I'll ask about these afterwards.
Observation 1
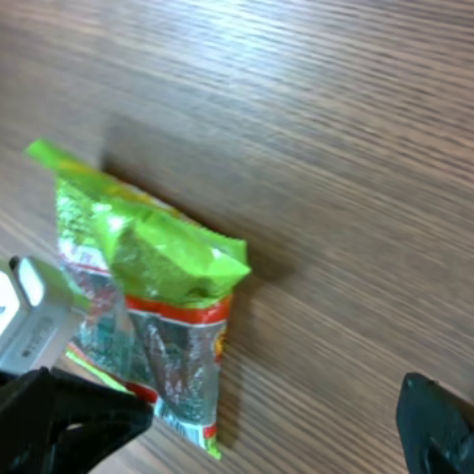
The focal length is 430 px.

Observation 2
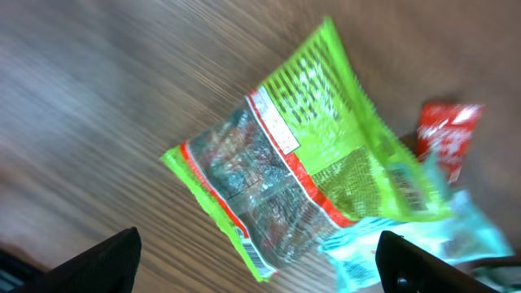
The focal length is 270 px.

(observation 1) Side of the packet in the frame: left.
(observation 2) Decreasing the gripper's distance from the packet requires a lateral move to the right.
